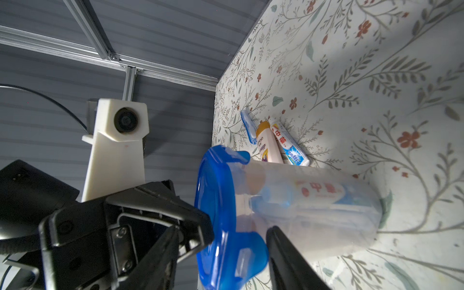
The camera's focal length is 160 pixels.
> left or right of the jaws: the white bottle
The white bottle? right.
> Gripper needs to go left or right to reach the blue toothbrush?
right
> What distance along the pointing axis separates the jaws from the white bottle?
Roughly 17.5 centimetres.
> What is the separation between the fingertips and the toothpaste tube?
About 17.2 centimetres straight-line.
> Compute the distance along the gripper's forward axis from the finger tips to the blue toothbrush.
Something like 28.0 centimetres.
